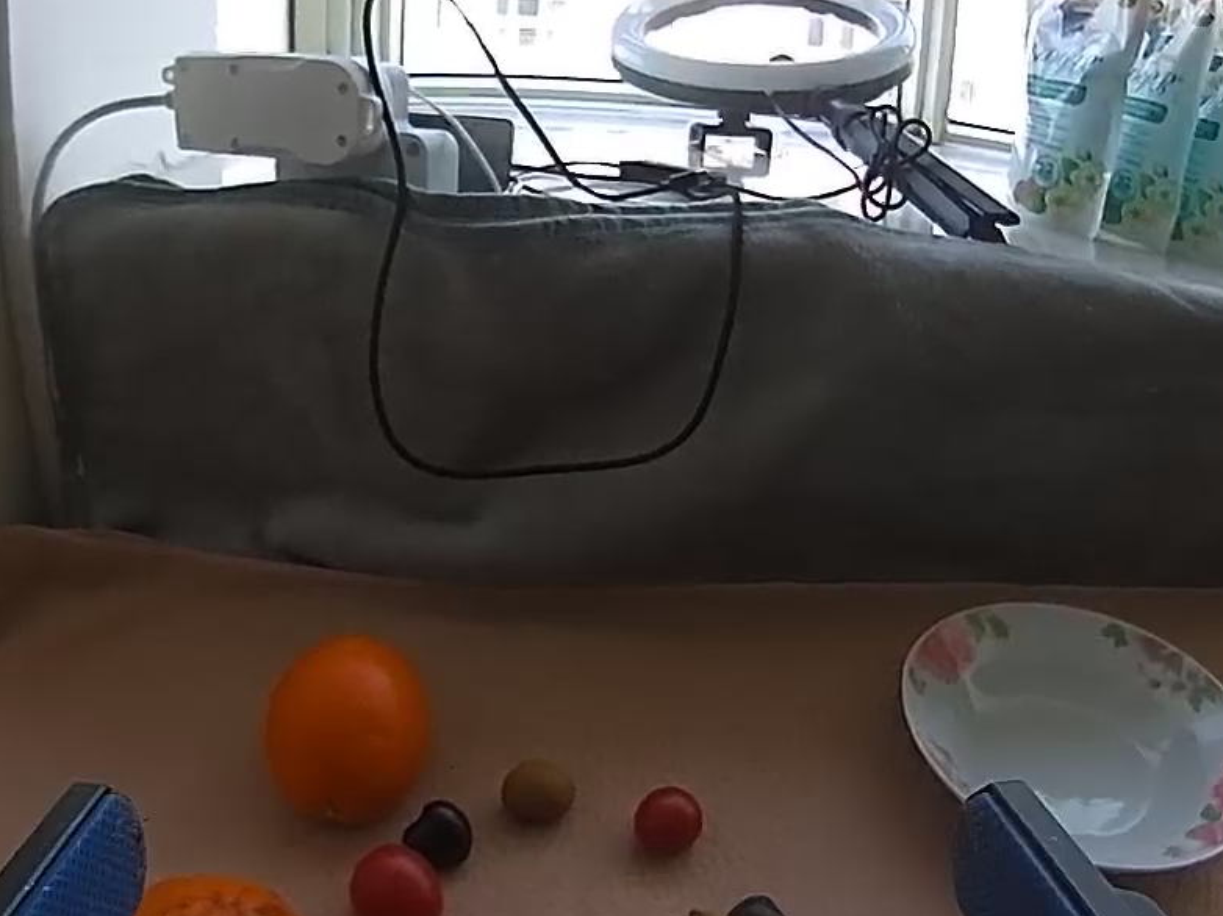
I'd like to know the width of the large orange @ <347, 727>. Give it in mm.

63

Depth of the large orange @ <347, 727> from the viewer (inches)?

13.4

